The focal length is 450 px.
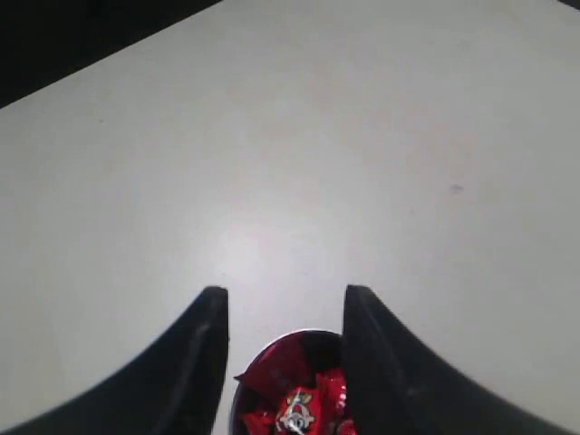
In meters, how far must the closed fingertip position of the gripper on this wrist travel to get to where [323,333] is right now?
0.076

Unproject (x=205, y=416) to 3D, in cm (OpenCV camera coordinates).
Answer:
(-1.7, 4.4, 9.1)

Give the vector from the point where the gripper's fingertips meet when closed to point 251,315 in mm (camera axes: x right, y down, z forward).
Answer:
(-23, 44, 168)

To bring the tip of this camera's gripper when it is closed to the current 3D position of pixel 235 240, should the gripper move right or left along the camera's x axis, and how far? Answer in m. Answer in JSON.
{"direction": "left", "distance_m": 0.039}

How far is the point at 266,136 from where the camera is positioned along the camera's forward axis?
1.281ft

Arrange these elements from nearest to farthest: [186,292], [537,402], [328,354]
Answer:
[328,354], [537,402], [186,292]

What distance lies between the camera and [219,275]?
313 mm

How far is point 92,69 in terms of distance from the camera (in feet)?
1.785

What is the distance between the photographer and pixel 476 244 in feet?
0.915

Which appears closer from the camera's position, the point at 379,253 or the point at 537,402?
the point at 537,402

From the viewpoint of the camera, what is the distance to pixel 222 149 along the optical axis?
0.395m

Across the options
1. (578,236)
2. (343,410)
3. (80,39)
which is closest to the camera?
(343,410)

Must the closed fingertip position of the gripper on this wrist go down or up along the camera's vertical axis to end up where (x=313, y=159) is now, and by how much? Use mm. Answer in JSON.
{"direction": "up", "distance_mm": 64}

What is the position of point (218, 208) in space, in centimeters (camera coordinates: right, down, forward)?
(-5.5, 0.8, 35.2)

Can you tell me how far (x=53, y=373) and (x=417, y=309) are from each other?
0.785ft

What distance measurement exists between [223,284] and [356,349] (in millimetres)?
217

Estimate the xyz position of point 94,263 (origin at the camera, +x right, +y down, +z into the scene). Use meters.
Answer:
(-0.151, 0.050, 0.350)

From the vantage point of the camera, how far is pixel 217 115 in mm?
426

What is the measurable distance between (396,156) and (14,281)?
0.317 metres

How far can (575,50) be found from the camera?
1.174 feet

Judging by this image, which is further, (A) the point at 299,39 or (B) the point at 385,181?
(A) the point at 299,39

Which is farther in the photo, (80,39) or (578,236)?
(80,39)

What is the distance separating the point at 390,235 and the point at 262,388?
0.148 m

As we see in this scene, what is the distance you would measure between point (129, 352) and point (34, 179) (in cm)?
23.3

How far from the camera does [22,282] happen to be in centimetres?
35.7

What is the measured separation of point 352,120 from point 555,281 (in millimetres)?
192

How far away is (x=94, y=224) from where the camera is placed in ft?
1.238
